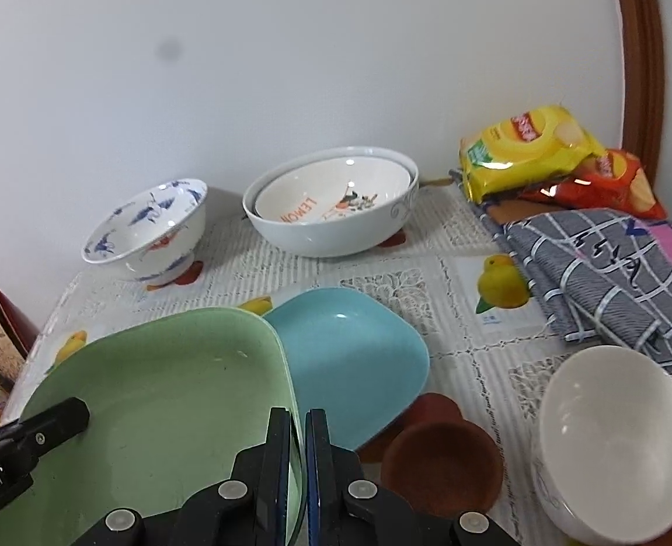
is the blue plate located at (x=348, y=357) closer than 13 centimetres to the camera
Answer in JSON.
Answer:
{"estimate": false}
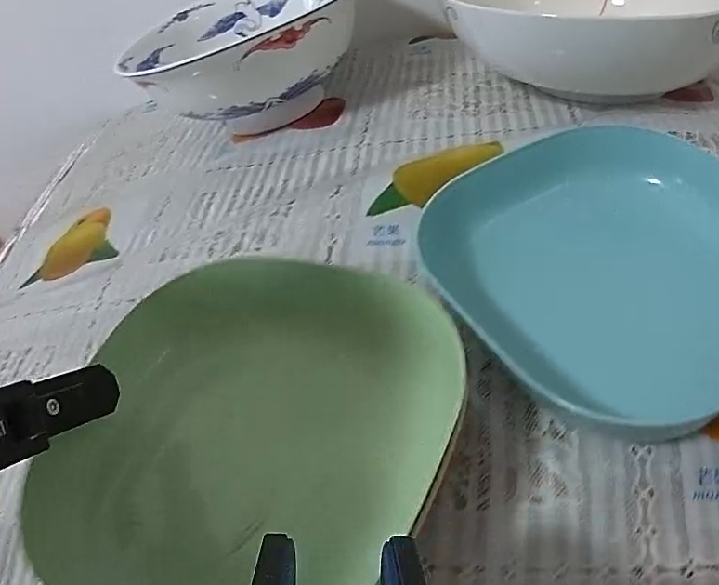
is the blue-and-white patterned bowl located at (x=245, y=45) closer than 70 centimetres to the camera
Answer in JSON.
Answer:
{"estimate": true}
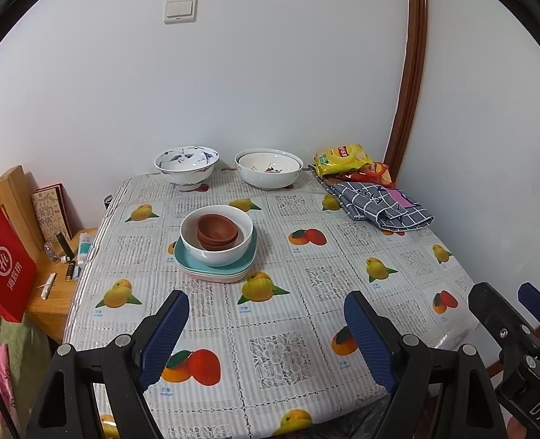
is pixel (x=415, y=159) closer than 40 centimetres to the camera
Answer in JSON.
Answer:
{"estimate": false}
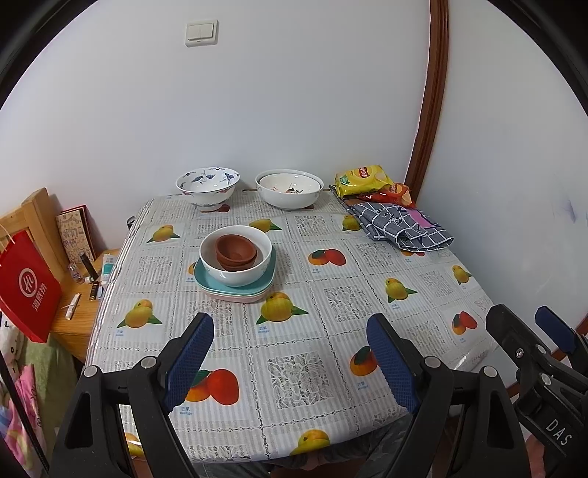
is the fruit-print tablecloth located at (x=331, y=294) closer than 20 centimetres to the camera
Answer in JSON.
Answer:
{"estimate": false}
